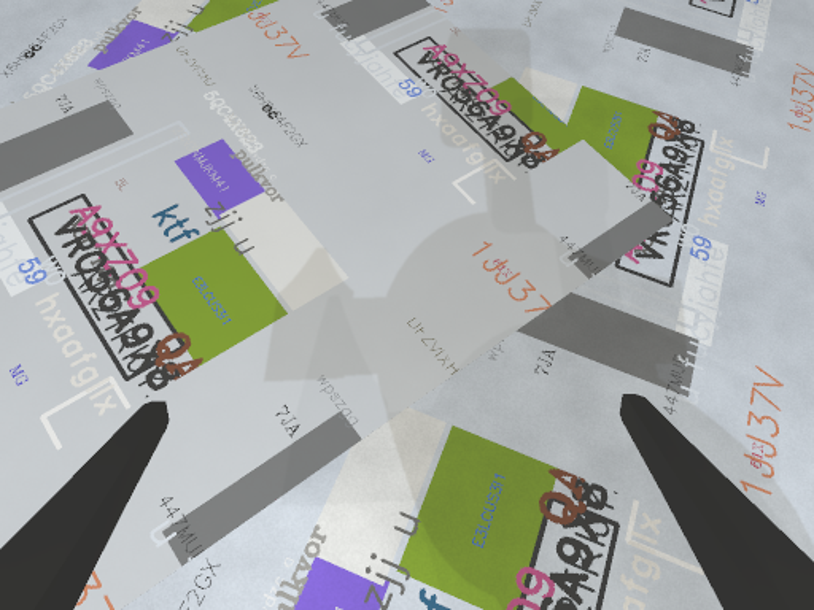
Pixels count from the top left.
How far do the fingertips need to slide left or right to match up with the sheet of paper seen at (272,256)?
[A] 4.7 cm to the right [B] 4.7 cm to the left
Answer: B
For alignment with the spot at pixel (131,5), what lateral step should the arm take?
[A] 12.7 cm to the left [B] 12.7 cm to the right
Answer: A
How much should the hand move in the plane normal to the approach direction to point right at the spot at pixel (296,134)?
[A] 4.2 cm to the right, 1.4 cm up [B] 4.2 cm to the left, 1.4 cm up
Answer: B
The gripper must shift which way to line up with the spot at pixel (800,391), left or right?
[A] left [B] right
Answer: B
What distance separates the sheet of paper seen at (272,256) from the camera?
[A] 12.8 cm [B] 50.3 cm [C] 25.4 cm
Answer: C
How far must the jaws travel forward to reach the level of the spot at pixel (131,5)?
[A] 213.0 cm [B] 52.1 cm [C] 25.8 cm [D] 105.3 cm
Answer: C
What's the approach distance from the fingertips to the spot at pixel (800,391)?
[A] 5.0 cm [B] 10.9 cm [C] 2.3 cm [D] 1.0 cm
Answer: B
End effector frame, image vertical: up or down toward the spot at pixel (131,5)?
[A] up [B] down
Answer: A
